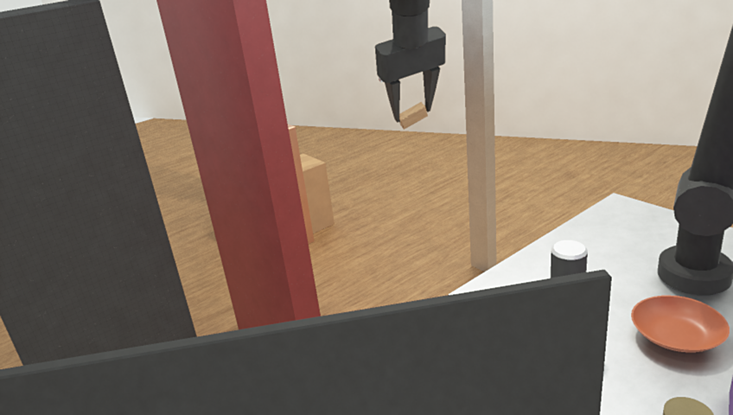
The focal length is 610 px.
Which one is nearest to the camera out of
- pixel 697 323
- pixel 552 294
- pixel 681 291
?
pixel 552 294

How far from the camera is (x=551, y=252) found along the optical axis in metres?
0.922

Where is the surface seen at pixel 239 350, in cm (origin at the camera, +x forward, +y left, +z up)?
(31.8, 6.6, -7.5)

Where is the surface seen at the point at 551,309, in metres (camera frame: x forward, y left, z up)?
(0.333, -0.101, -0.056)

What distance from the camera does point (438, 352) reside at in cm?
33.6

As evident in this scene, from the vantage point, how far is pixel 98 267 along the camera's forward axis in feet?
5.326

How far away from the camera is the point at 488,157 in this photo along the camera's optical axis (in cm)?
214.2

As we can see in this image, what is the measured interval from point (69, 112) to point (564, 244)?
1186 millimetres

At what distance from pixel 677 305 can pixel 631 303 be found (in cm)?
6.8

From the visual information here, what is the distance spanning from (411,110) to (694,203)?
50.7 centimetres

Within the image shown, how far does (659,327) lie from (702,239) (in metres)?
0.165

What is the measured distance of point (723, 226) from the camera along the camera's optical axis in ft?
3.072

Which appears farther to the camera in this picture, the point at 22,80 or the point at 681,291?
the point at 22,80

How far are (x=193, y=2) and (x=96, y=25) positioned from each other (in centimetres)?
23.4

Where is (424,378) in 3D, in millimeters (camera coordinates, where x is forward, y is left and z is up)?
(343, -33, -96)

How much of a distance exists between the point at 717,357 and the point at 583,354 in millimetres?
652

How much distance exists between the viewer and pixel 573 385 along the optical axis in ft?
1.181

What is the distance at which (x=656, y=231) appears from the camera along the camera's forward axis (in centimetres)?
118.8

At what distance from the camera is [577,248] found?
3.003ft

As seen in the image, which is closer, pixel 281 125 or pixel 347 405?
pixel 347 405

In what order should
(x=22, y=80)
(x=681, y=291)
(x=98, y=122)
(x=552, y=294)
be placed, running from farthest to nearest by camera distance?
1. (x=98, y=122)
2. (x=22, y=80)
3. (x=681, y=291)
4. (x=552, y=294)

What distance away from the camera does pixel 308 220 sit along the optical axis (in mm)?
2663
